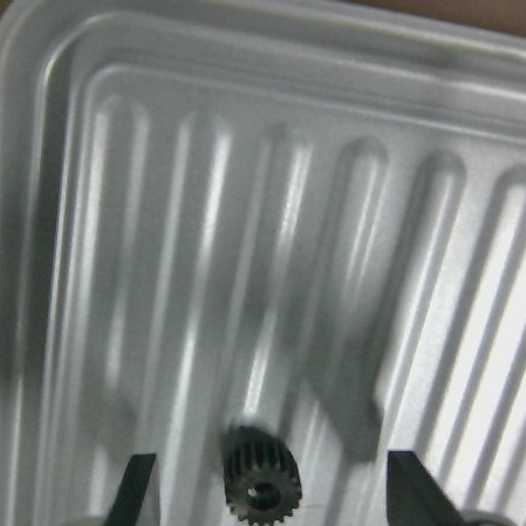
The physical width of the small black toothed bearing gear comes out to 2.1 cm.
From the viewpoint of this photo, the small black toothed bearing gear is 14.7 cm away.
